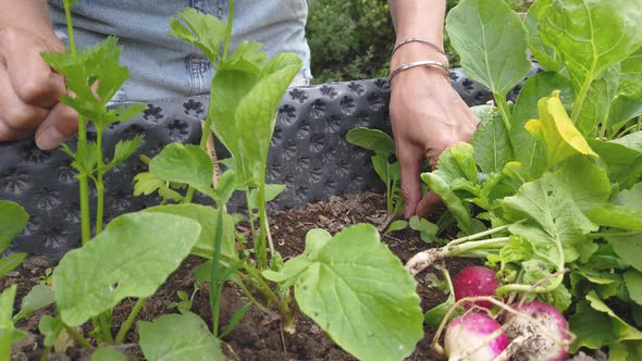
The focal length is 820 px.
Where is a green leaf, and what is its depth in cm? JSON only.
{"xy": [123, 263], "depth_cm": 56.1}
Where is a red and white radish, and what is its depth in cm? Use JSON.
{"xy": [474, 285], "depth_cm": 73.3}
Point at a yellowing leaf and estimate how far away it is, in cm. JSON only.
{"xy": [557, 132], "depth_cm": 70.8}
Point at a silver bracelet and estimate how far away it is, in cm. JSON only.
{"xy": [421, 64], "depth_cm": 96.1}
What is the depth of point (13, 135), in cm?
75.2
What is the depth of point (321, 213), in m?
0.928
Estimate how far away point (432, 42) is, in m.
1.019
